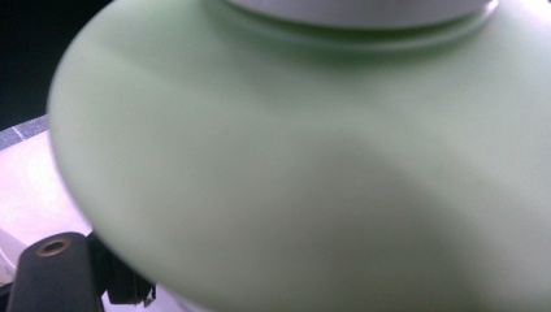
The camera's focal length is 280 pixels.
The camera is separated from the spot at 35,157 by 13.6 in.
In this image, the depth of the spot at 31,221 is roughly 11.5 in.
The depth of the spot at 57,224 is 11.5 in.
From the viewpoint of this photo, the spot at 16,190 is 12.4 in away.
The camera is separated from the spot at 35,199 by 12.2 in.
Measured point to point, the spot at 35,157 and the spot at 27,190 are 1.9 in apart.
